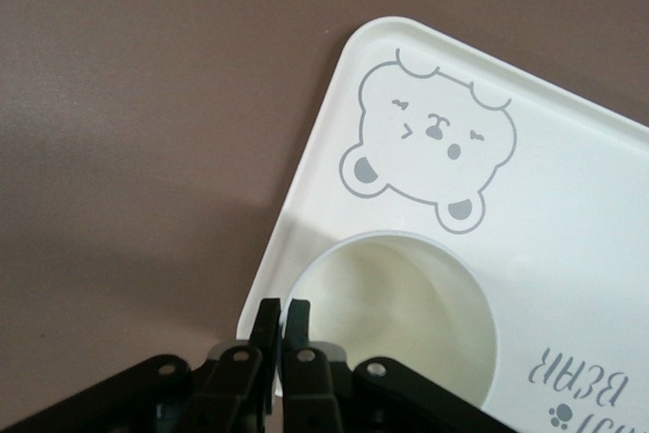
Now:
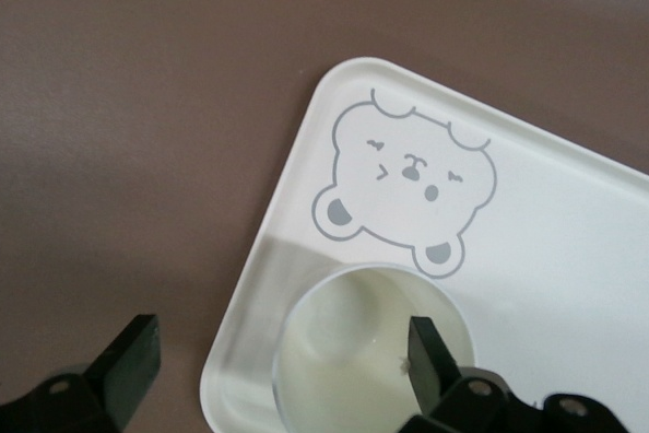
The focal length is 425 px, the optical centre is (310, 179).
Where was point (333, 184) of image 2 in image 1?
[360, 143]
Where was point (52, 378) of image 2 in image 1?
on the gripper
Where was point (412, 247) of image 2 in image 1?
[435, 204]
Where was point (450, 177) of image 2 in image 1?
[472, 136]
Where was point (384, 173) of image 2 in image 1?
[408, 132]
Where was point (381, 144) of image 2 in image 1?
[406, 104]
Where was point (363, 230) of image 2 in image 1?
[388, 187]
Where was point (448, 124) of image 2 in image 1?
[470, 84]
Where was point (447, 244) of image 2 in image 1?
[468, 201]
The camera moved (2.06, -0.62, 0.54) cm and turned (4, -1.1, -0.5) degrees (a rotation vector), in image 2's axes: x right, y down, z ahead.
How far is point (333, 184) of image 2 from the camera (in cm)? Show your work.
Match in image 1: (360, 143)
Lens distortion: small
Corrected for the turn = (360, 143) rotated by (-4, 1.1, 0.5) degrees = (368, 173)
Parallax in x = 368 − 333 = 35 px
Pixels from centre = 368 − 310 = 58 px
Depth = (focal length × move right − pixels from centre × move ahead) ÷ parallax = (425 × 2.06 − 58 × 0.54) ÷ 35 = (875.5 − 31.32) ÷ 35 = 844.18 ÷ 35 = 24.1 cm
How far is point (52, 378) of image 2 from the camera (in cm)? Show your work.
Match in image 1: it moves with the camera, so can't triangulate
Depth by eye ≈ 10.9 cm
